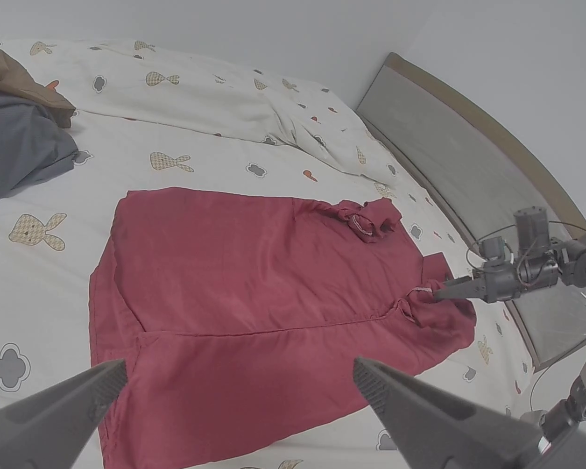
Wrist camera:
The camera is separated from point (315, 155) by 65.7 centimeters.
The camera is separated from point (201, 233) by 31.3 centimeters.
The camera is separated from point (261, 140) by 59.1 centimeters.
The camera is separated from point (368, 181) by 73.6 centimeters.
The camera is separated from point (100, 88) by 40.7 centimeters.
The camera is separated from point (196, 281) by 26.2 centimeters.
